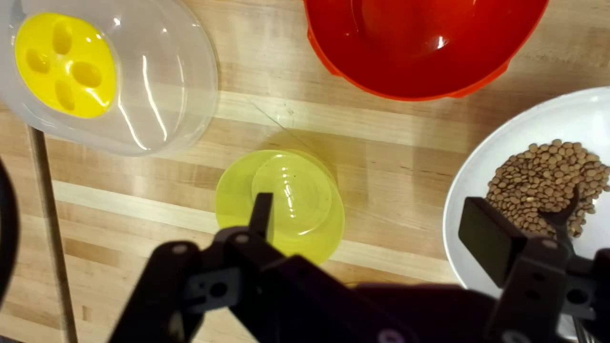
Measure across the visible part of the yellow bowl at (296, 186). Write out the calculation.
Real span ≈ 12.1 cm
Edges: (222, 174), (344, 223)
Apparent span = √((344 - 222)² + (223 - 174)²) = 131 px
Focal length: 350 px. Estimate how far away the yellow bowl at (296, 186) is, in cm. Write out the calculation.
Distance from the camera = focal length × real span / apparent span = 350 × 12.1 / 131 = 32.3 cm
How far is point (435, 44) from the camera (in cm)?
27.4
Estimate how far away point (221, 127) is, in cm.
34.4
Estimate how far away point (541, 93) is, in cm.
27.0
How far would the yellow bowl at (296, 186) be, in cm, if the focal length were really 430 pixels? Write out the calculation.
Distance from the camera = focal length × real span / apparent span = 430 × 12.1 / 131 = 39.7 cm
